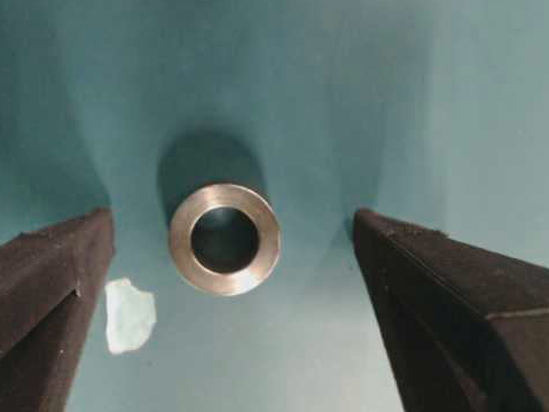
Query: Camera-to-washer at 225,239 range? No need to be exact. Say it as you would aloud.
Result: Sixteen centimetres.
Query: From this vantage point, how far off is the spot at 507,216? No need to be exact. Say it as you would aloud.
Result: Sixteen centimetres.
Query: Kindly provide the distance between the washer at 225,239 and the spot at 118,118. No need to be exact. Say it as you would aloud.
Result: Three centimetres.
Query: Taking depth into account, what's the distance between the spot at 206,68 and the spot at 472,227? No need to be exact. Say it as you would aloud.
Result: Seven centimetres.
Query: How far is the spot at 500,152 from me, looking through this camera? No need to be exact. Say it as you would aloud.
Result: Sixteen centimetres.
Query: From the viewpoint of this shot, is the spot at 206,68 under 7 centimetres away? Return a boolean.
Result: False
